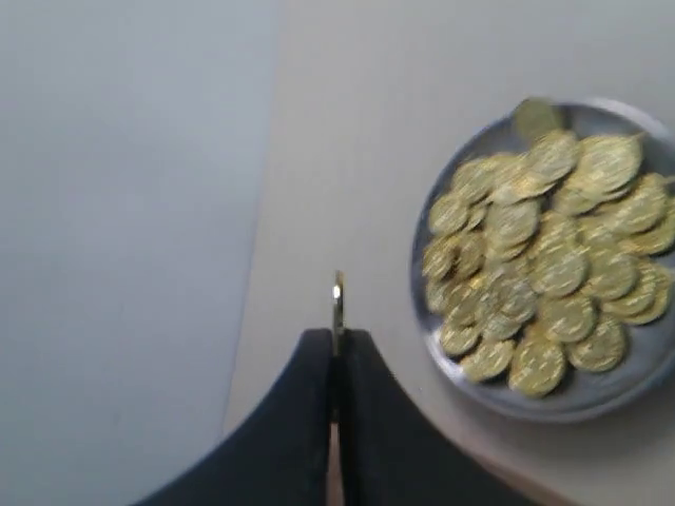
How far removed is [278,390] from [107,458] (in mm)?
563

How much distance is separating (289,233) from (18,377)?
0.317 meters

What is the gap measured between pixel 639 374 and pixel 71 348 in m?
0.526

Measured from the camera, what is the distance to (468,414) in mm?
345

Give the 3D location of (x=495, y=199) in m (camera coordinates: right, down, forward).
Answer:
(0.113, -0.021, 0.367)

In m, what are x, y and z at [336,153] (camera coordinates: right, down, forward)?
(0.002, -0.087, 0.587)

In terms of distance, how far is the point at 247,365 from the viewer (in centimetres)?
63.0

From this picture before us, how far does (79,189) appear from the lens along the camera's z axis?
59.6 cm

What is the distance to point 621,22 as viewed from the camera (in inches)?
12.88

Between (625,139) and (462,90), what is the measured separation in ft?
0.546

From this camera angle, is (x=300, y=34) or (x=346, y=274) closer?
(x=346, y=274)

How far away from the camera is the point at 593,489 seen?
26.9 centimetres

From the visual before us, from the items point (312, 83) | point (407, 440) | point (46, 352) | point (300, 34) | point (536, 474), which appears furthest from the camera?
point (300, 34)

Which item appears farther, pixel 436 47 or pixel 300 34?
pixel 300 34

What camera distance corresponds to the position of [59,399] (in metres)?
0.541

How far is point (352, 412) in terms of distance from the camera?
0.084m

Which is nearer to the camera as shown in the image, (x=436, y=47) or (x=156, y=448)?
(x=436, y=47)

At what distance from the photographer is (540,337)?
313 mm

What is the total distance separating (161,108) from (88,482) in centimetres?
44.1

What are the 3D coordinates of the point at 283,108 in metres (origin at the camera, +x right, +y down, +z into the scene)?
(-0.074, -0.176, 0.750)

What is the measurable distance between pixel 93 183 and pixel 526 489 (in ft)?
1.756

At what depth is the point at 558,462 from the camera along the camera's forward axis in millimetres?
288

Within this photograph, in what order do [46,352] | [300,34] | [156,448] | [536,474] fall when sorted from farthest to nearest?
[300,34] → [156,448] → [46,352] → [536,474]
